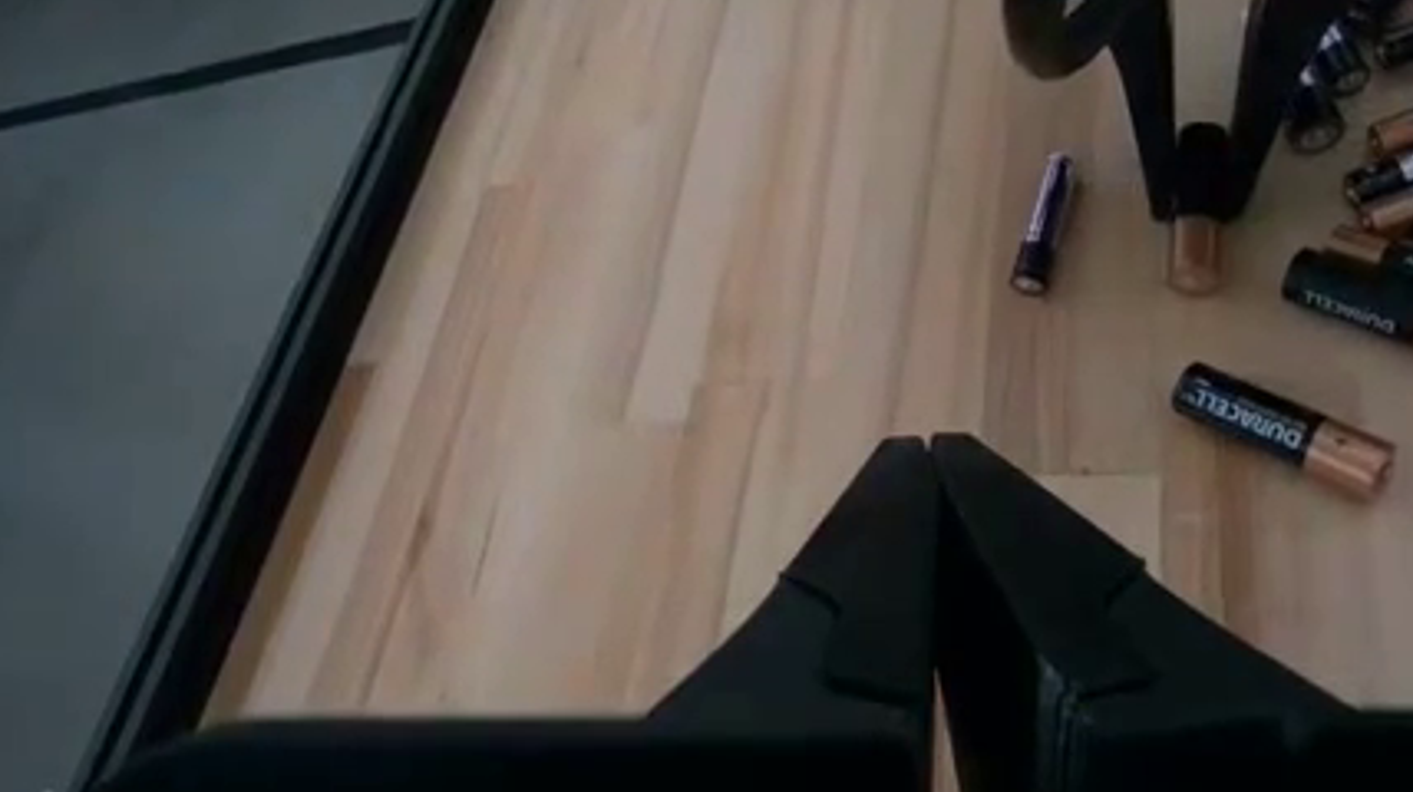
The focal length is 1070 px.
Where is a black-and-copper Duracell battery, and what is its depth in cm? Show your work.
Location: (1242, 410)
Edges: (1180, 377), (1384, 478)
Size in the image = sqrt((1384 - 1180)^2 + (478 - 377)^2) = 228 px
Real size: about 4.9 cm
Depth = focal length * real size / size in the image = 1070 * 4.9 / 228 = 23.0 cm
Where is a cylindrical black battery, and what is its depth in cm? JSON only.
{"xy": [1058, 179], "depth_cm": 30.8}
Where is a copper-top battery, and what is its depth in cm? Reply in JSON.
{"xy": [1388, 308], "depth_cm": 24.8}
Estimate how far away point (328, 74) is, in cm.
215.9
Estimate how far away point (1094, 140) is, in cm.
32.0
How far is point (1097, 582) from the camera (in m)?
0.072
